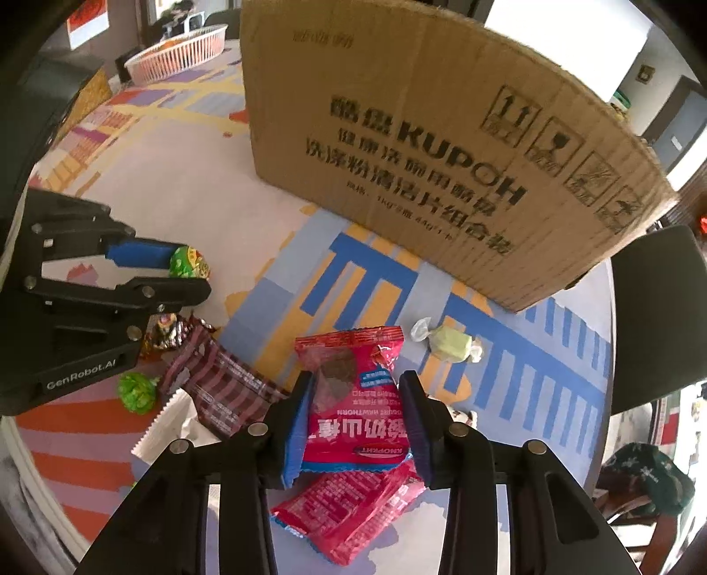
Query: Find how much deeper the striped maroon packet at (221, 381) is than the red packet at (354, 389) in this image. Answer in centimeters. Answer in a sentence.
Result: The front-to-back separation from the red packet at (354, 389) back to the striped maroon packet at (221, 381) is 2.6 cm.
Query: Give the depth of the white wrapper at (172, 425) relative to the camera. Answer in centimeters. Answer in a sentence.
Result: The camera is separated from the white wrapper at (172, 425) by 9.9 cm.
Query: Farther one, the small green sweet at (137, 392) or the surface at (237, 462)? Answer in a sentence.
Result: Depth comparison of the small green sweet at (137, 392) and the surface at (237, 462): the farther is the small green sweet at (137, 392).
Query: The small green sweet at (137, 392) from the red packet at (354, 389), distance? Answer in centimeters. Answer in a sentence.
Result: The straight-line distance between the small green sweet at (137, 392) and the red packet at (354, 389) is 11.8 cm.
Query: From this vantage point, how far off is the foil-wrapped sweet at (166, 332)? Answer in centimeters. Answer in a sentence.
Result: The picture puts the foil-wrapped sweet at (166, 332) at a depth of 12.7 cm.
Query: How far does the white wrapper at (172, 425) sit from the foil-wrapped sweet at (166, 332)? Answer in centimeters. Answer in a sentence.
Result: The 3D distance between the foil-wrapped sweet at (166, 332) and the white wrapper at (172, 425) comes to 5.4 cm.
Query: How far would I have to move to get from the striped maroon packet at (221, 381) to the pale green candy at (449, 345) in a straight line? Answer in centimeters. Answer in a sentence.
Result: The pale green candy at (449, 345) lies at a distance from the striped maroon packet at (221, 381) of about 13.0 cm.
